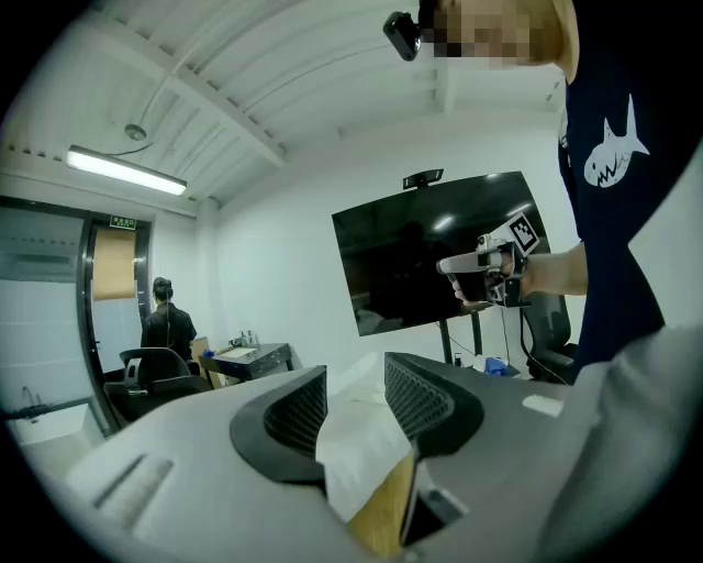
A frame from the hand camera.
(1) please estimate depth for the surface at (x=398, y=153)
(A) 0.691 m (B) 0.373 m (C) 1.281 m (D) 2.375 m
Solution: C
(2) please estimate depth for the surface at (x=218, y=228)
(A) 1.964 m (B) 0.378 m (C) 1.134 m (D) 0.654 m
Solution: A
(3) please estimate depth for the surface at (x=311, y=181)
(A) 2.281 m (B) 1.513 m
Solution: B
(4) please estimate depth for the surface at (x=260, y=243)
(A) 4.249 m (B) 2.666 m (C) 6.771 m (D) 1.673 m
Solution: D
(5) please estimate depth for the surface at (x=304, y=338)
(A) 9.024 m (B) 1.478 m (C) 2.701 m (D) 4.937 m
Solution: B
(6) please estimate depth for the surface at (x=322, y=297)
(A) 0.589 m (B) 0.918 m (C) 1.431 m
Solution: C
